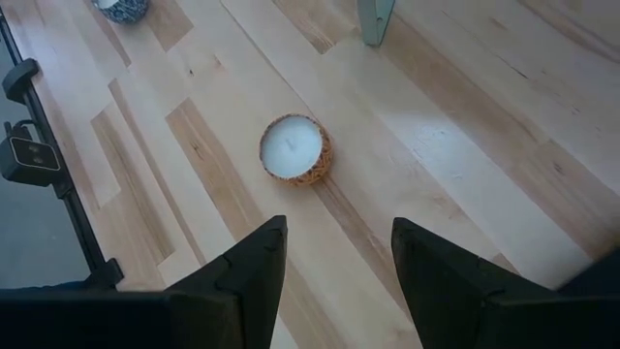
Tell me how far into the scene the point at (396, 305) sits, measured from the camera. (Unit: centimeters) Roughly is fine. Answer in a sentence.
The point at (396, 305) sits about 25 centimeters away.
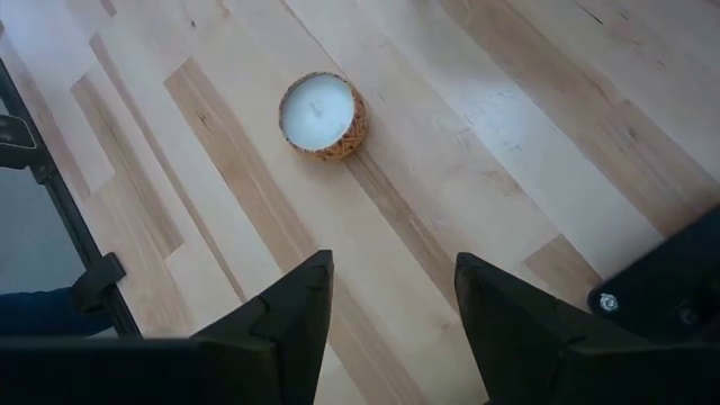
Tell me how far into the scene the point at (592, 282) sits, measured from the camera. (Unit: centimeters) Roughly is fine. Answer in a sentence.
The point at (592, 282) sits about 23 centimeters away.
